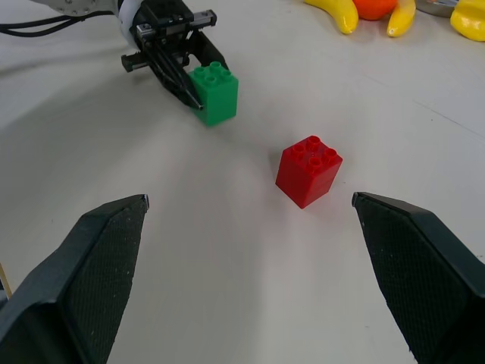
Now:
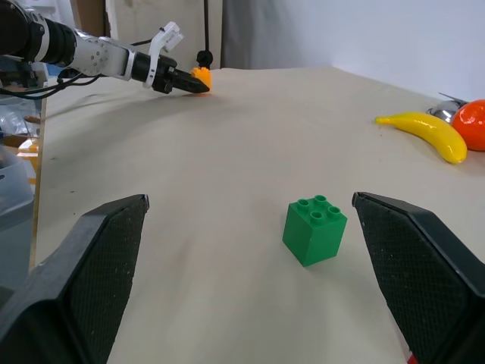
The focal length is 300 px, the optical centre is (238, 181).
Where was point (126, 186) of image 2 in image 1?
[37, 88]
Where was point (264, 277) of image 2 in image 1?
[176, 146]
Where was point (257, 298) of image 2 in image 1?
[171, 161]
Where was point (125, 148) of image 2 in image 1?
[24, 48]
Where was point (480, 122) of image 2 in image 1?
out of view
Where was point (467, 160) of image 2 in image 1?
[360, 29]
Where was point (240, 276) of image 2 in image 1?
[156, 148]
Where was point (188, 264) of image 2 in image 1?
[110, 145]
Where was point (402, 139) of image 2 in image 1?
[307, 13]
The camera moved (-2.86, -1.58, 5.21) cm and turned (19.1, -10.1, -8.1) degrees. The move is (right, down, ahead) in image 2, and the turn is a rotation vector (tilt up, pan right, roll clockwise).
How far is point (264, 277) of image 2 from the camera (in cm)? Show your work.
In image 1: (176, 146)
Lens distortion: small
Without the rotation = (176, 146) rotated by (-19.1, 10.1, 8.1) degrees = (228, 242)
Parallax in x = 228 − 264 = -36 px
Pixels from centre = 228 − 238 = -10 px
Depth = (focal length × move right − pixels from centre × move ahead) / parallax = (300 × (-2.86) − (-10) × 5.21) / (-36) = (-858 − (-52.1)) / (-36) = -805.9 / (-36) = 22.4 cm
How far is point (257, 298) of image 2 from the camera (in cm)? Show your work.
In image 1: (171, 161)
Lens distortion: small
Without the rotation = (171, 161) rotated by (-19.1, 10.1, 8.1) degrees = (220, 256)
Parallax in y = 256 − 298 = -42 px
Pixels from centre = 256 − 181 = 75 px
Depth = (focal length × move down − pixels from centre × move ahead) / parallax = (300 × (-1.58) − 75 × 5.21) / (-42) = (-474 − 390.75) / (-42) = -864.75 / (-42) = 20.6 cm
